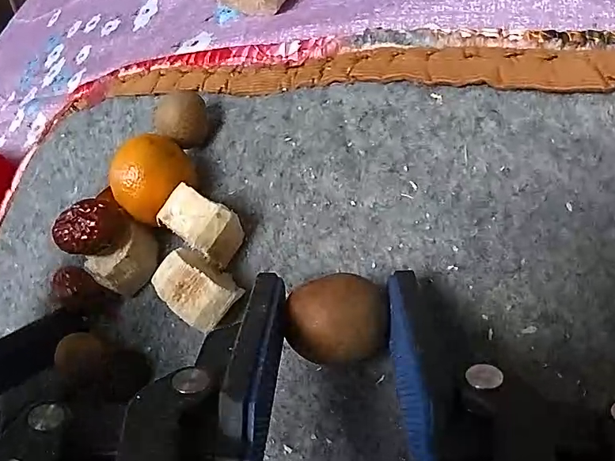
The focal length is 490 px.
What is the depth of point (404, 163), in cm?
14.5
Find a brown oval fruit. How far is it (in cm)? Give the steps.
Location: (334, 316)
Endpoints: (336, 273), (336, 363)
Size in the image = 363 - 273 = 90 px
Real size ≈ 2.2 cm
Depth = focal length × real size / size in the image = 490 × 2.2 / 90 = 12.0 cm
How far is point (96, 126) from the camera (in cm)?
22.7
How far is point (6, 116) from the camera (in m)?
0.330
